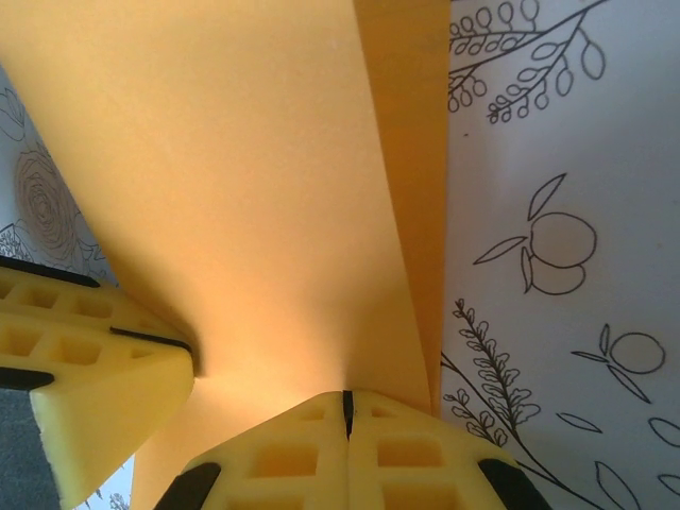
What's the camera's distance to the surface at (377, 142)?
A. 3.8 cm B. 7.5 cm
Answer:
B. 7.5 cm
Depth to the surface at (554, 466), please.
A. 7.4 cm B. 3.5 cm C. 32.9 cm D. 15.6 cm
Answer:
A. 7.4 cm
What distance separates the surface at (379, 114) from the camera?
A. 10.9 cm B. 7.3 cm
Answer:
B. 7.3 cm
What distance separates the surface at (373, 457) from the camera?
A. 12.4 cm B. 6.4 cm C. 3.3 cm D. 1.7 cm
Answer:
B. 6.4 cm
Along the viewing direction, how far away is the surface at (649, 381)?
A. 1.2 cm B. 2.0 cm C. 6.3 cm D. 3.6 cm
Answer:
C. 6.3 cm
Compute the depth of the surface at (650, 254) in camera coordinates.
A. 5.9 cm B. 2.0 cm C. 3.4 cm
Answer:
A. 5.9 cm
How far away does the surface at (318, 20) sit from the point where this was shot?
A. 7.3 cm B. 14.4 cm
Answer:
A. 7.3 cm
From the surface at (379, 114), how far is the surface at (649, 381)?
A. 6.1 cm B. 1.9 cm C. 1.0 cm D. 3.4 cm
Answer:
A. 6.1 cm
